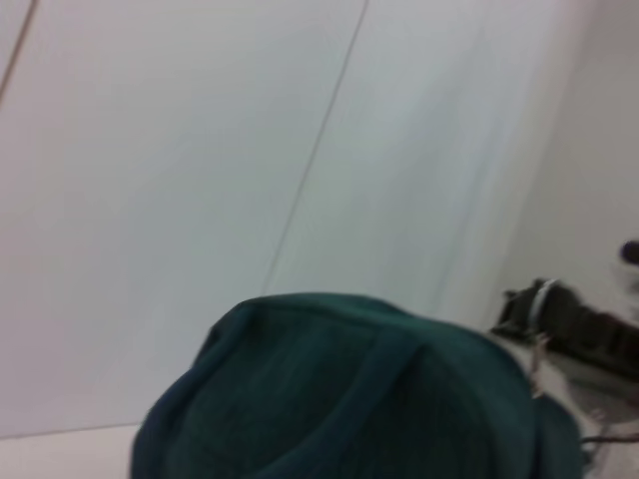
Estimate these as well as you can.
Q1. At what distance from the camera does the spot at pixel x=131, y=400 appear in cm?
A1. 59.7 cm

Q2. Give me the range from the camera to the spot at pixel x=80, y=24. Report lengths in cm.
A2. 43.1 cm

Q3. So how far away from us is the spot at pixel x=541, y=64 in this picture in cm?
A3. 142.1 cm

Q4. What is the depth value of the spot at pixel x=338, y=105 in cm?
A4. 74.1 cm

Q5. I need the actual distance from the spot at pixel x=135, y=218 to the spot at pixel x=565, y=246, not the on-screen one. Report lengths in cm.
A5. 139.1 cm

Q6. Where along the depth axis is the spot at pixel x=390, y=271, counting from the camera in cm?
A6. 103.9 cm

